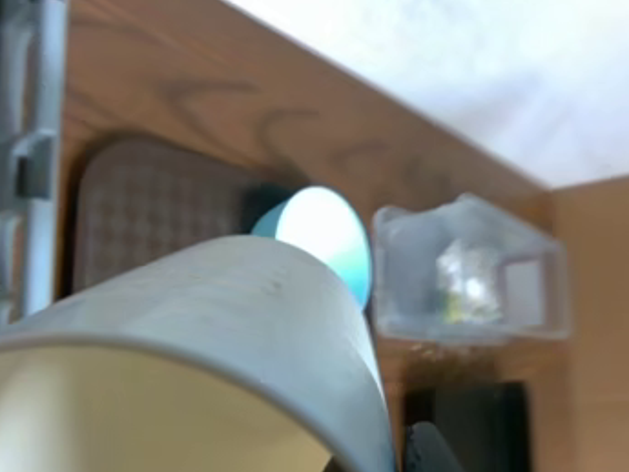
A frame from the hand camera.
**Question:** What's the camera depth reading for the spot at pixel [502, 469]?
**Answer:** 77.5 cm.

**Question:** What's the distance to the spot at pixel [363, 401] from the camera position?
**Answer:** 8.8 cm.

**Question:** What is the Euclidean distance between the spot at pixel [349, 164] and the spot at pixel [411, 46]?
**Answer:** 13.5 cm.

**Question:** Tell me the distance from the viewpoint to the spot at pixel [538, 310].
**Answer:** 75.5 cm.

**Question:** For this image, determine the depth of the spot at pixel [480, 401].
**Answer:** 75.5 cm.

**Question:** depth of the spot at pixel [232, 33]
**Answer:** 51.6 cm.

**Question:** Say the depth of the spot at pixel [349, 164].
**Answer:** 61.7 cm.

